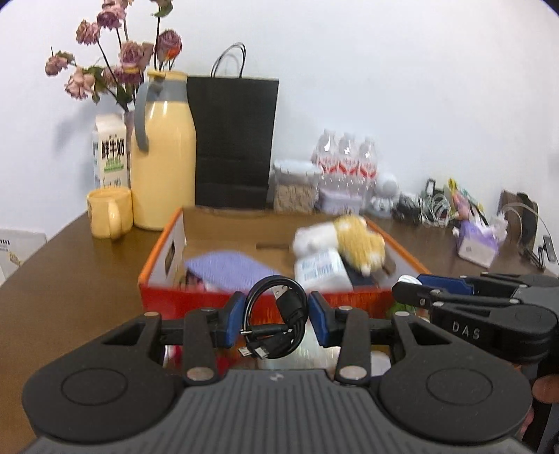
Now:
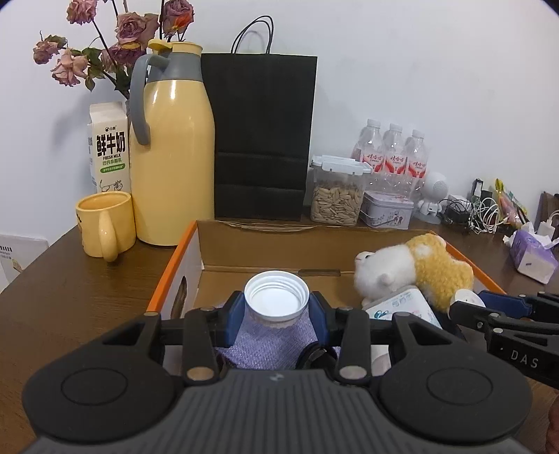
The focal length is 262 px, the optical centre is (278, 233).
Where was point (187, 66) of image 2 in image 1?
[176, 90]
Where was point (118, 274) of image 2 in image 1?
[122, 248]
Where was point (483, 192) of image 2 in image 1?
[435, 190]
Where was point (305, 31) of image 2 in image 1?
[274, 54]
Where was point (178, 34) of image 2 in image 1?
[169, 62]
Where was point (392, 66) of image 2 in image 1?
[348, 82]
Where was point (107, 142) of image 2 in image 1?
[109, 147]
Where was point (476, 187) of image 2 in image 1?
[428, 186]
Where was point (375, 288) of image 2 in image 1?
[306, 254]
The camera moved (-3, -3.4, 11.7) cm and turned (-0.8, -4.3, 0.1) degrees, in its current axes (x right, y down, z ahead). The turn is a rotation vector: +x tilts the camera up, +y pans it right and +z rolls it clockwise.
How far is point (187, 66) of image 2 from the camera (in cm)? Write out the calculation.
In image 1: (176, 90)
Lens distortion: too large to triangulate
Depth by eye ≈ 30.4 cm
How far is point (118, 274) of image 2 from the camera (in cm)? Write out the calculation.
In image 1: (122, 248)
Lens distortion: too large to triangulate
Depth by eye ≈ 29.4 cm
